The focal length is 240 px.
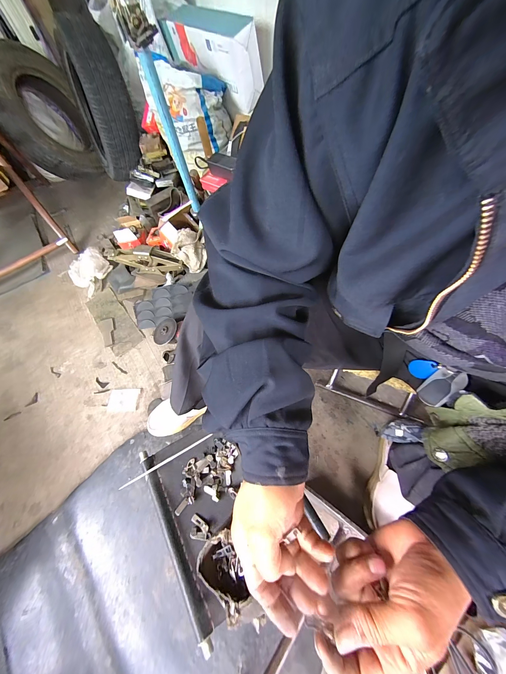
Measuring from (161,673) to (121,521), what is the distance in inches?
11.10

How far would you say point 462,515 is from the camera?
0.210 meters

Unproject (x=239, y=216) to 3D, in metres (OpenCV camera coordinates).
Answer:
(-0.013, -0.111, 0.217)

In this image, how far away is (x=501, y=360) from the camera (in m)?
0.216

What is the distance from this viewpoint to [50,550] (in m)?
0.575

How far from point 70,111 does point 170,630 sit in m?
2.048

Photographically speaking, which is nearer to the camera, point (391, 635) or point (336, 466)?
point (391, 635)

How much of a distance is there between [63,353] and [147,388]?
359 mm

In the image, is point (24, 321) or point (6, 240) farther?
point (6, 240)

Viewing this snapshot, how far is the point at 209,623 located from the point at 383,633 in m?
0.294

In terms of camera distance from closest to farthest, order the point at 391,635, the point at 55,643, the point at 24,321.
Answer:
the point at 391,635 → the point at 55,643 → the point at 24,321

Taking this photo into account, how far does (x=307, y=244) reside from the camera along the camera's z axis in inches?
8.14

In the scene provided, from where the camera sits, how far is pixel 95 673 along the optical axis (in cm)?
48.1

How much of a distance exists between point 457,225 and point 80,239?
143.9 centimetres

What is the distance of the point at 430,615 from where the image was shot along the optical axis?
0.560ft

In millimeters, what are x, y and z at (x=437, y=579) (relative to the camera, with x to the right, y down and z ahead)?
(144, 189, 184)

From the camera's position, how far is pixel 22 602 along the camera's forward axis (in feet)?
1.732

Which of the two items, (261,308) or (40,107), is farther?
(40,107)

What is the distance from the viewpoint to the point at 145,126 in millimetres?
1003

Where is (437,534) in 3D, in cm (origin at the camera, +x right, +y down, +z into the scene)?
(16.0, 17.1, 20.5)

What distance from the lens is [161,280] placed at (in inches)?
35.20

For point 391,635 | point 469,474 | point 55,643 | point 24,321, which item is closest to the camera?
point 391,635

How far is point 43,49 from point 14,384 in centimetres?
140.2
